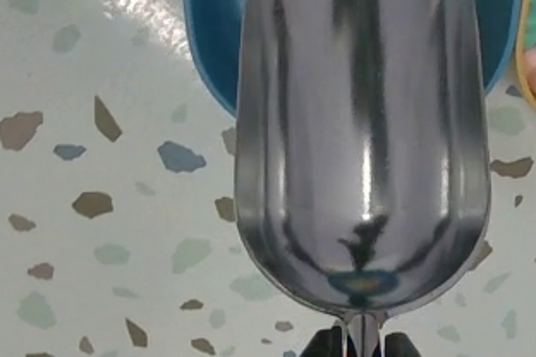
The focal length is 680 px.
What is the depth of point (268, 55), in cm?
11.5
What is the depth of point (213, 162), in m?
0.27
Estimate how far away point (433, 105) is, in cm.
11.4
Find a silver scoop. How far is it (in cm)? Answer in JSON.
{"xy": [363, 182], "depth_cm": 11.1}
